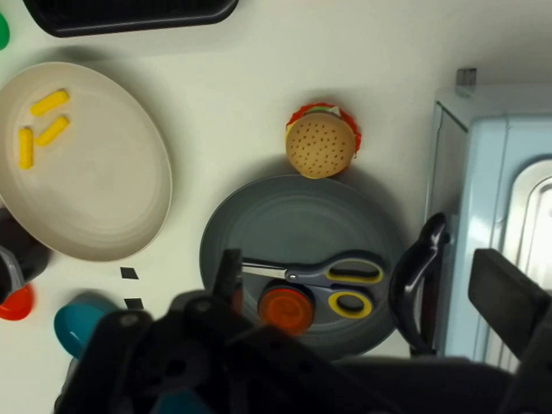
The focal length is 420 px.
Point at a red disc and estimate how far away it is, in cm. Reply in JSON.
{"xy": [12, 310], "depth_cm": 65.2}
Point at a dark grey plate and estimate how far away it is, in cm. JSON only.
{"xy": [297, 220], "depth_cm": 49.9}
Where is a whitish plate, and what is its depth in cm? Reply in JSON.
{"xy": [86, 201], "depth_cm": 55.7}
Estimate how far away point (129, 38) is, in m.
0.472
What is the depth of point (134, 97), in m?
0.462
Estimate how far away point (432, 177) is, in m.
0.425
